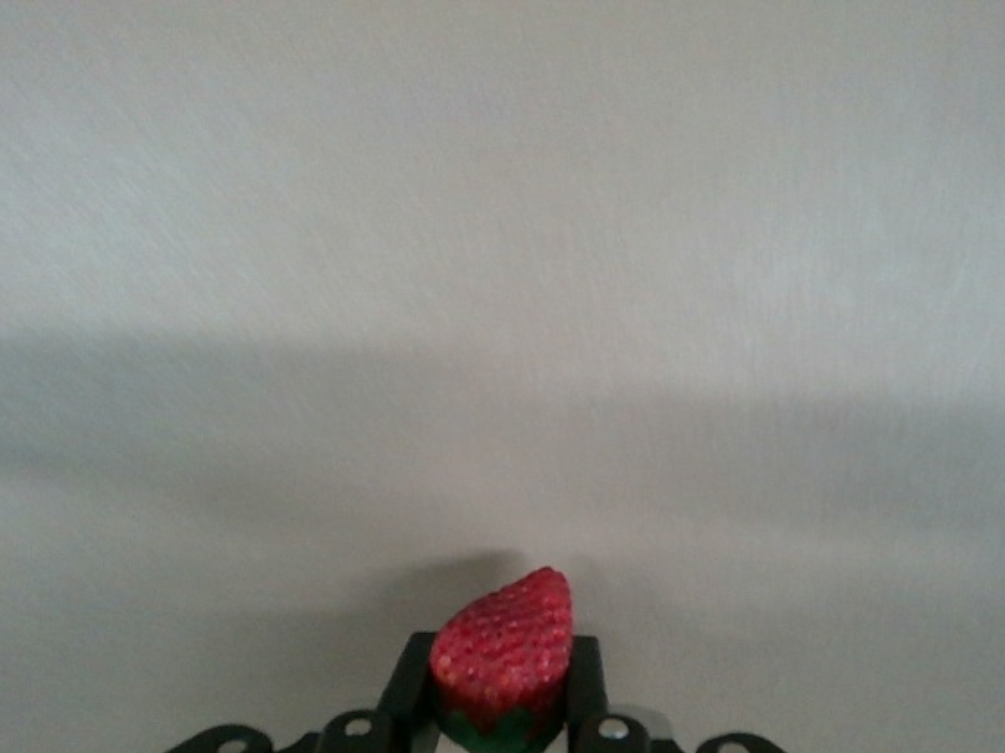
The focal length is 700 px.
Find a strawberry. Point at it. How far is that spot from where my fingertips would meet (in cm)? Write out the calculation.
Where the fingertips would meet: pixel (503, 702), depth ≈ 16.4 cm
Strawberry: pixel (498, 656), depth ≈ 13.4 cm
Ahead = object depth - fingertip depth = 13.4 - 16.4 = -3.0 cm
Right of the fingertips ≈ 0.1 cm
Down from the fingertips ≈ -2.0 cm
Total distance = √(ahead² + right² + down²) = √((-3.0)² + 0.1² + (-2.0)²) = 3.6 cm
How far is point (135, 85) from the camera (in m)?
0.153
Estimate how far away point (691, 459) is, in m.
0.167
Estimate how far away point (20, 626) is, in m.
0.168
